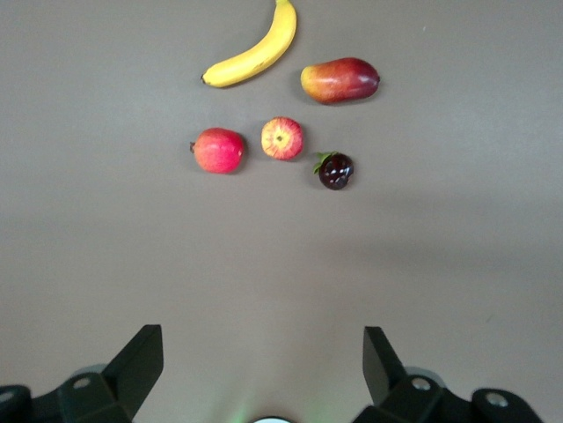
Prompt: How far is the banana at x=254, y=52 from where the picture was taken? Give it in millimetres. A rough figure will do.
Response: approximately 542 millimetres

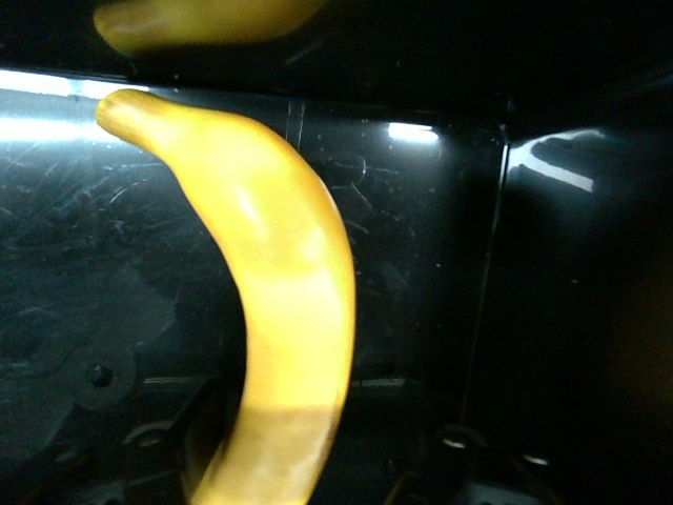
Prompt: How far is the banana at x=280, y=296 from where the picture was taken? Give it in millimetres. A rough figure will do.
Response: approximately 117 millimetres

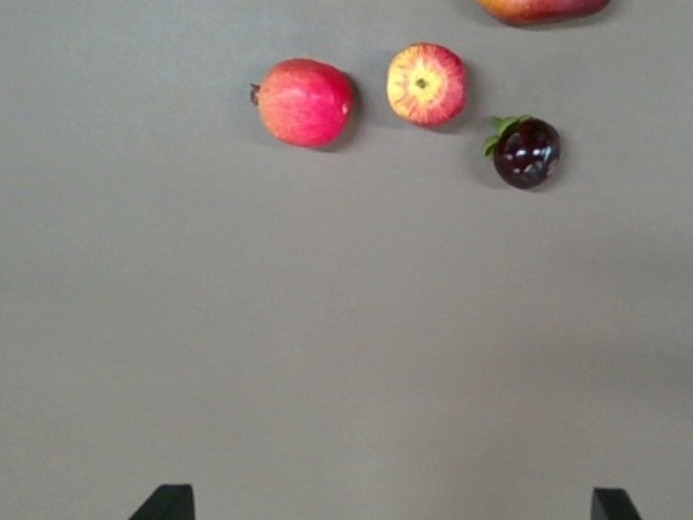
Prompt: How far is the spot at pixel x=522, y=321 from where the picture was taken? Give it in millimetres. A rough figure will do.
Response: approximately 633 millimetres

